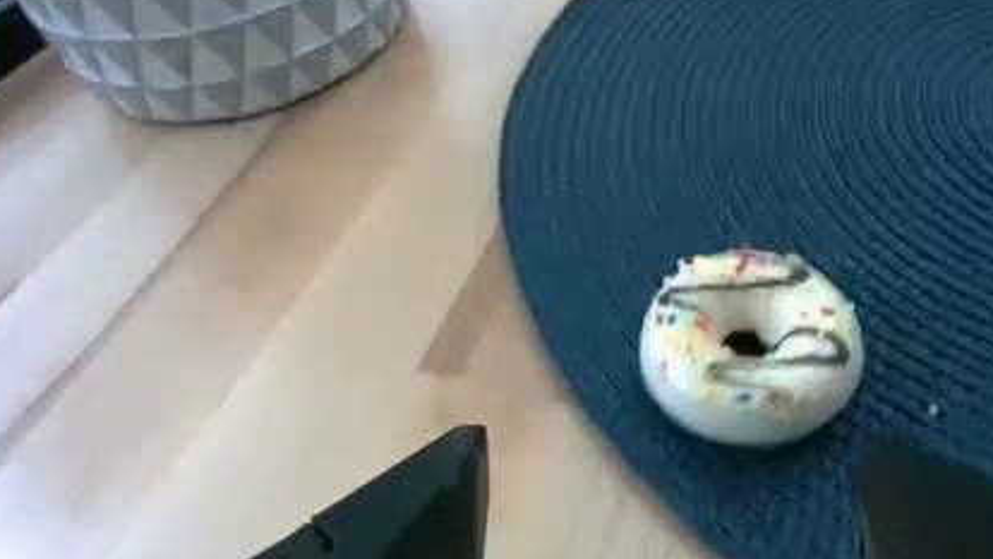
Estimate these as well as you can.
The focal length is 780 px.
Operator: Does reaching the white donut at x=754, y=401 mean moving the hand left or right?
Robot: right
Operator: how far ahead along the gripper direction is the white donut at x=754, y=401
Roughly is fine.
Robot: 2 inches
